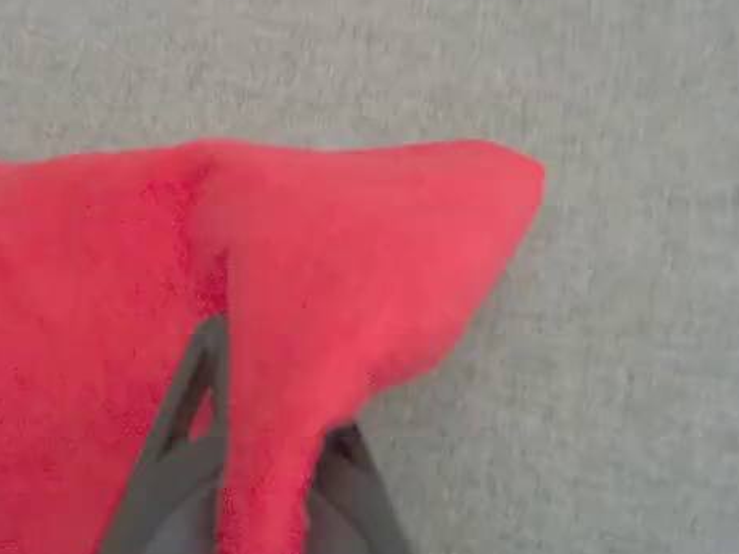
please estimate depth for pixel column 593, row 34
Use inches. About 8.0 in.
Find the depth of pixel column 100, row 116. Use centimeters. About 20.0 cm.
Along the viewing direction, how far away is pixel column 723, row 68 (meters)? About 0.199 m.
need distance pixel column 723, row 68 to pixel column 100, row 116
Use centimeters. About 15.0 cm.
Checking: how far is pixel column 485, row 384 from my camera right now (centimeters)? About 16.9 cm.
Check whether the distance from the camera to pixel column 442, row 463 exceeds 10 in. Nope.
